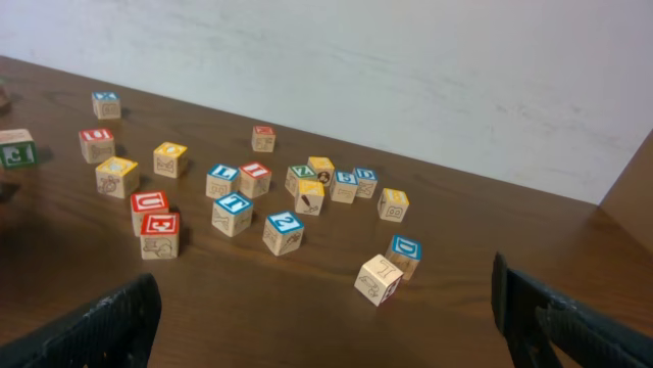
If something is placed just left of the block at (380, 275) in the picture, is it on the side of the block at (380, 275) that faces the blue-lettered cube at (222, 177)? Yes
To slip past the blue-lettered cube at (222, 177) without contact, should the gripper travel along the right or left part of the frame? Right
